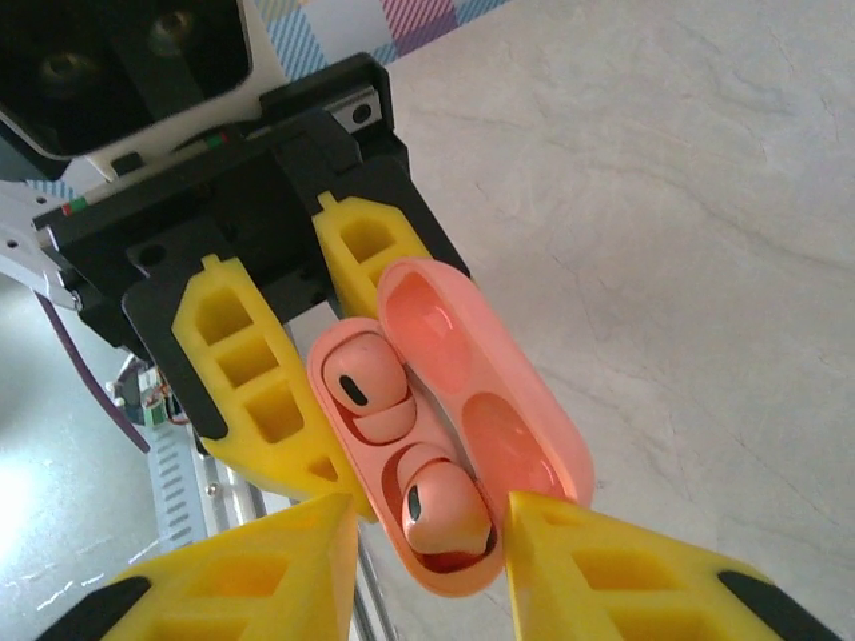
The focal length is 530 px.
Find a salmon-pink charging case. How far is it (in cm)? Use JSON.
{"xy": [524, 446], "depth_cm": 9.2}
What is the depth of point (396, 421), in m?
0.10
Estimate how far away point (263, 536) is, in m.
0.07
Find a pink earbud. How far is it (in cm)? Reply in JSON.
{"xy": [364, 373], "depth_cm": 10.2}
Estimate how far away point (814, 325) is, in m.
0.35
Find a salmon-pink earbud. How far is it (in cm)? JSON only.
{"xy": [446, 517], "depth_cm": 9.1}
